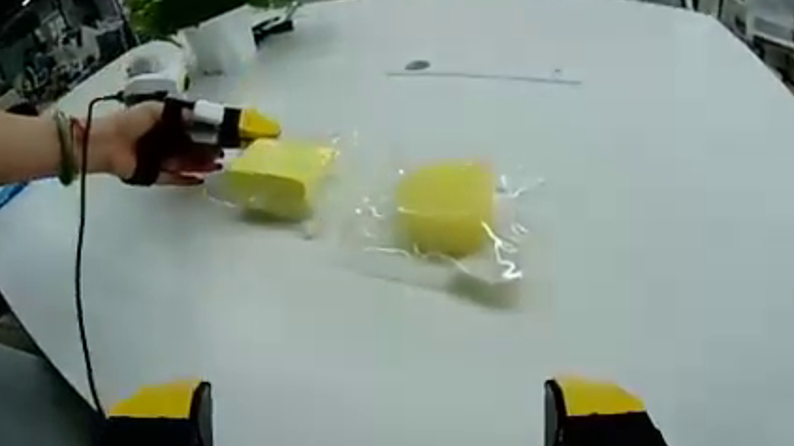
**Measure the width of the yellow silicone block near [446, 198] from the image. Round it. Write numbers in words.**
Seven centimetres.

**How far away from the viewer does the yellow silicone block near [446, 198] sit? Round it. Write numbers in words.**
Thirty centimetres.

